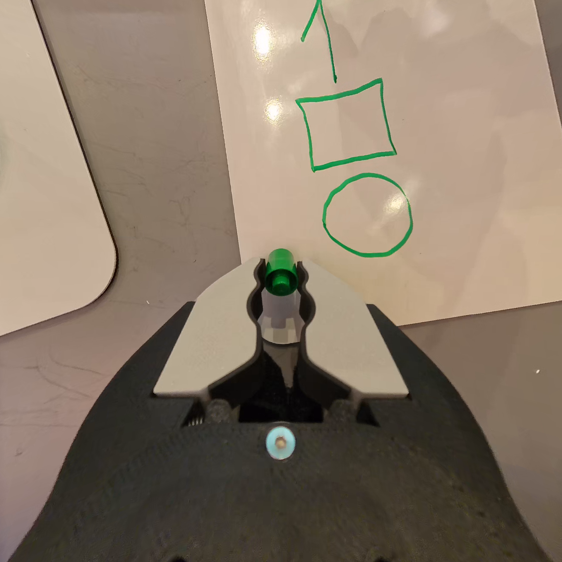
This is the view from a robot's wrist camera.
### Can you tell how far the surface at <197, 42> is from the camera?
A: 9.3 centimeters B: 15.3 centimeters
B

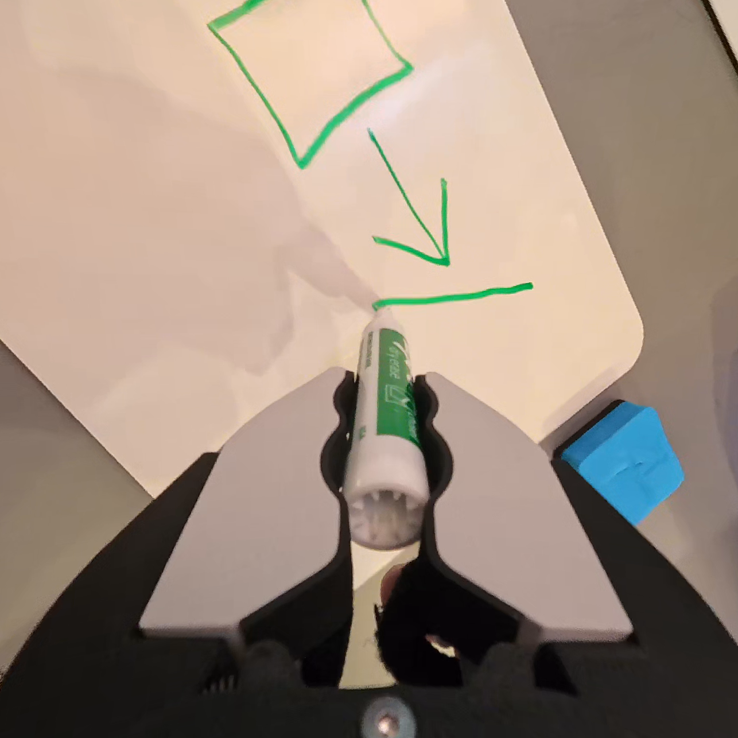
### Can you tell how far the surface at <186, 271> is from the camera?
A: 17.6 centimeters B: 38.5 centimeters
A

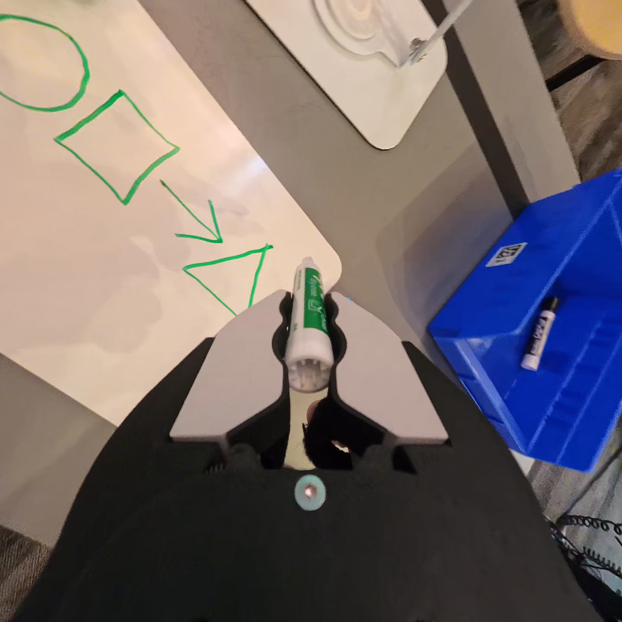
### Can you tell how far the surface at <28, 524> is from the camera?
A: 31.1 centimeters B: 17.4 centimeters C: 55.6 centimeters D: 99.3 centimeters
B

